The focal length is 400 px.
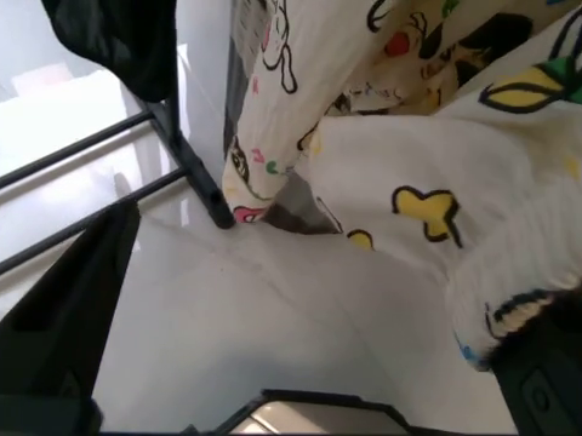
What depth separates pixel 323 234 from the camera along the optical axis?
2.514 feet

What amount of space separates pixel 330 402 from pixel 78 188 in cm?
54.1

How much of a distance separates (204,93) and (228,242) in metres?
0.32

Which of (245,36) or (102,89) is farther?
(102,89)

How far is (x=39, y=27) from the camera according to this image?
29.70 inches

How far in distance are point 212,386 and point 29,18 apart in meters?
0.80

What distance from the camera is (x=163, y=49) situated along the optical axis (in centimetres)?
41.1

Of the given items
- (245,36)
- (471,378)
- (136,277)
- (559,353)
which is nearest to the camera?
(559,353)

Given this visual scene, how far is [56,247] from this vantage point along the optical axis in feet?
2.03

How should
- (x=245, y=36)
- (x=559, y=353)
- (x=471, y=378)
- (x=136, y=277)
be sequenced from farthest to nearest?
1. (x=471, y=378)
2. (x=136, y=277)
3. (x=245, y=36)
4. (x=559, y=353)

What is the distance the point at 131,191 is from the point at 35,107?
9.85 inches

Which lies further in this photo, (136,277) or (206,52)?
(206,52)

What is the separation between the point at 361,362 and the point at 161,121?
566 millimetres

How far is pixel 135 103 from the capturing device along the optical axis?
0.75 m

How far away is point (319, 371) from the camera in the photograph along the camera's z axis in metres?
0.69

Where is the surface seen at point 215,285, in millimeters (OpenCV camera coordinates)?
(-134, 117, 684)

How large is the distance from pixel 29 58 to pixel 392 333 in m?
0.87

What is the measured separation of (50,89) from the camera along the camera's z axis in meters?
0.72

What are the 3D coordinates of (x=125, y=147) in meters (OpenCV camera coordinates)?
(-0.310, -0.133, 0.713)

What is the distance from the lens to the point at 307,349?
0.70 metres

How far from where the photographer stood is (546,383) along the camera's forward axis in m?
0.17

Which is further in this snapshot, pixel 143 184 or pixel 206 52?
pixel 206 52

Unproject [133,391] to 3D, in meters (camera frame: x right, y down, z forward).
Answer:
(-0.244, 0.270, 0.592)
